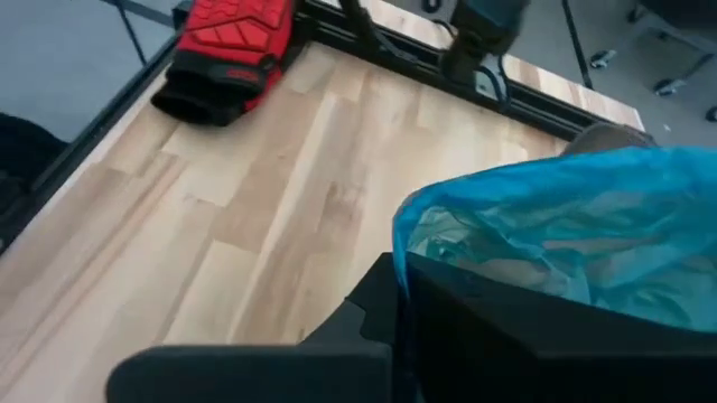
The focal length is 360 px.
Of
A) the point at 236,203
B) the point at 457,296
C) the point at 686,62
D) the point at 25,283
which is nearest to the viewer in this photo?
the point at 457,296

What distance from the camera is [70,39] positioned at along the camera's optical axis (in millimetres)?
1376

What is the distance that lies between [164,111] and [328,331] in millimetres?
401

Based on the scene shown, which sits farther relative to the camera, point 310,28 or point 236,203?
point 310,28

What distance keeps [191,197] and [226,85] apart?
0.387 ft

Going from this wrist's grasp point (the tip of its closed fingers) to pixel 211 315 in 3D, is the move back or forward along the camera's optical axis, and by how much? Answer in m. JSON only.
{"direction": "forward", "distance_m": 0.194}

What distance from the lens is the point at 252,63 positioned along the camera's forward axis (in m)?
0.38

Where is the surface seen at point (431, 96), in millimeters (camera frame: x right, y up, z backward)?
(107, 160, -541)

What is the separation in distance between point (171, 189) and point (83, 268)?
97mm

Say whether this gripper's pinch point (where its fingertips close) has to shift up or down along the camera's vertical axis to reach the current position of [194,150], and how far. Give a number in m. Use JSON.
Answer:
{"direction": "up", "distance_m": 0.074}

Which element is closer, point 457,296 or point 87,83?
point 457,296

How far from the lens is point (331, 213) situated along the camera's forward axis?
0.39m

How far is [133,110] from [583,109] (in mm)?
673

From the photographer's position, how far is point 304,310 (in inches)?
12.93

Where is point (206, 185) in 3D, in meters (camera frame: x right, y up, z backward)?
(-0.154, 0.019, -0.363)

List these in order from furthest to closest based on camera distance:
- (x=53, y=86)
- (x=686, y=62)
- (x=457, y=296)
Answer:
(x=686, y=62) > (x=53, y=86) > (x=457, y=296)

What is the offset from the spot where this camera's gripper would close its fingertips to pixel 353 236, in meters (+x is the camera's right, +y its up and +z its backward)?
(-0.017, -0.016, -0.273)

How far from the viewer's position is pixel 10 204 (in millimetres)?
289

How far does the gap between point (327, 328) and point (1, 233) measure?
1.122 feet

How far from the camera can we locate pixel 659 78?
280.4 centimetres

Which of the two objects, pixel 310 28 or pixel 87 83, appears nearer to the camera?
pixel 310 28

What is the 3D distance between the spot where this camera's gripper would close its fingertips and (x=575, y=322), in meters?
0.06

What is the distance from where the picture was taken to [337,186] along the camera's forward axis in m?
0.41

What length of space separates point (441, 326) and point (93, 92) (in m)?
1.62

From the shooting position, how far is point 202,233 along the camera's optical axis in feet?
1.10

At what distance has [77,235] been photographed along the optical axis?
0.996 ft

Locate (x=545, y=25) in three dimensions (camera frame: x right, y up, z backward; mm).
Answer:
(1411, 1364, -2746)
